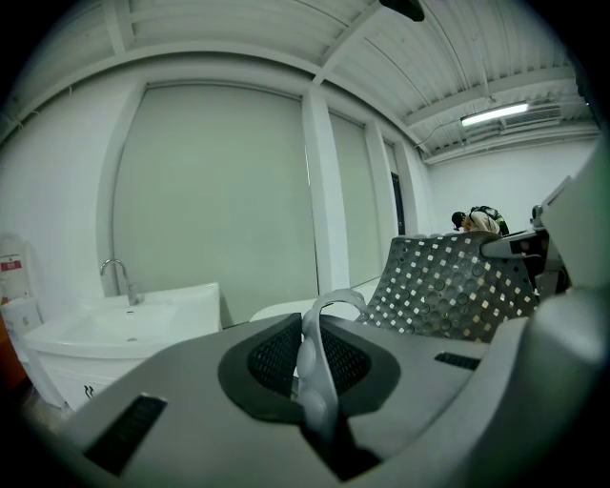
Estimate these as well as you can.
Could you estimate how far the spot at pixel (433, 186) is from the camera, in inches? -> 102.9 in.
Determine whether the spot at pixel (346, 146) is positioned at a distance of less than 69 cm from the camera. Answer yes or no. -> No.
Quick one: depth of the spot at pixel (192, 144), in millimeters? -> 769 mm.
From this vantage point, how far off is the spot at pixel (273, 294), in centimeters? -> 108.7 cm.
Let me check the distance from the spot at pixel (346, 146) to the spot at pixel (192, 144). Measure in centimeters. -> 156.0 cm.
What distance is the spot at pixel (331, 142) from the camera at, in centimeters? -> 119.1 cm.
